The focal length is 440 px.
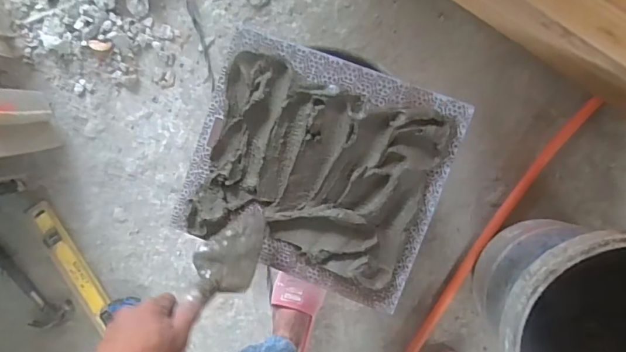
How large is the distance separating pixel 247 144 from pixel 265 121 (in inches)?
1.61

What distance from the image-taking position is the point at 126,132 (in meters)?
0.974

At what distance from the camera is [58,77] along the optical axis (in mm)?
984

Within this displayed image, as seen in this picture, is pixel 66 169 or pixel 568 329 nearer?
pixel 568 329

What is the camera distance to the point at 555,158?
868 mm

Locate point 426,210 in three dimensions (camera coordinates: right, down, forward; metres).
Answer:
(0.149, 0.045, 0.582)

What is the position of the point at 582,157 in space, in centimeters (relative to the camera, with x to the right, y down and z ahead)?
(52.7, -3.6, 86.5)

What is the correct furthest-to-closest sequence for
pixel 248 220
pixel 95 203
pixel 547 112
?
1. pixel 95 203
2. pixel 547 112
3. pixel 248 220

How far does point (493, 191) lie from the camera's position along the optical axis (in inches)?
34.83

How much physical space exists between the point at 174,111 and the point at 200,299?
58.1 centimetres

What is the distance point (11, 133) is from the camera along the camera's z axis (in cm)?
89.3

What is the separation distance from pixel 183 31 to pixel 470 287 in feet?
2.623

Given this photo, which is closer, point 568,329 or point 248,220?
point 248,220

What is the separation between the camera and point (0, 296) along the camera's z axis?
1.030 meters

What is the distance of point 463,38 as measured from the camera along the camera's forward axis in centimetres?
88.2

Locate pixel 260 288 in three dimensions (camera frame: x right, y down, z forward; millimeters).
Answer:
(-115, 244, 959)

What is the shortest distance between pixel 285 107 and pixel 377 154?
138 mm

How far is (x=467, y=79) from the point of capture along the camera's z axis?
2.920 feet

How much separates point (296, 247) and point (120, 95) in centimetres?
61.1

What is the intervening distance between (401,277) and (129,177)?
0.657m

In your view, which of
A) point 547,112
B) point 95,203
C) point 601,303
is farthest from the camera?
point 95,203

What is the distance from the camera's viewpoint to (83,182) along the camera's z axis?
0.990 meters

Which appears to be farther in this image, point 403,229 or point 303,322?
point 303,322
